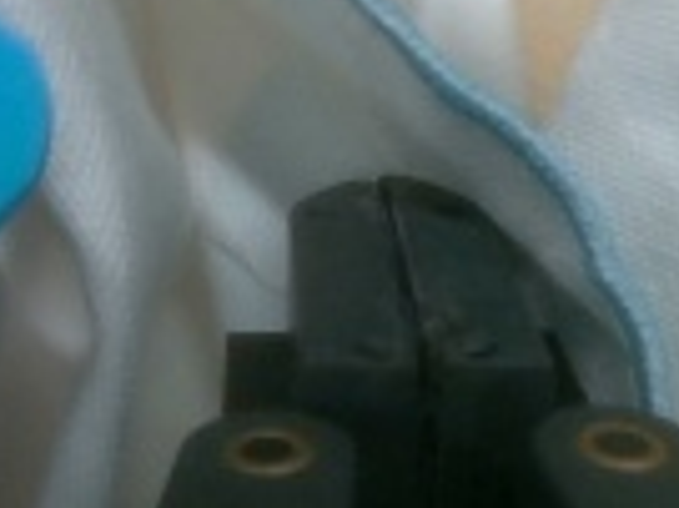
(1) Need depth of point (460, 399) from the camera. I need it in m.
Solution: 0.079 m
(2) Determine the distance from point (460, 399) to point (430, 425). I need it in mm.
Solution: 3 mm
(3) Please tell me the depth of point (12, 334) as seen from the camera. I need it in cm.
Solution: 12.3 cm
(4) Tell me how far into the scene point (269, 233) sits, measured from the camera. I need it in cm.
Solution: 13.4 cm
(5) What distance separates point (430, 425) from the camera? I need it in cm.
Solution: 8.1 cm
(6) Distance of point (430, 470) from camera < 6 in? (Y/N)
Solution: Y
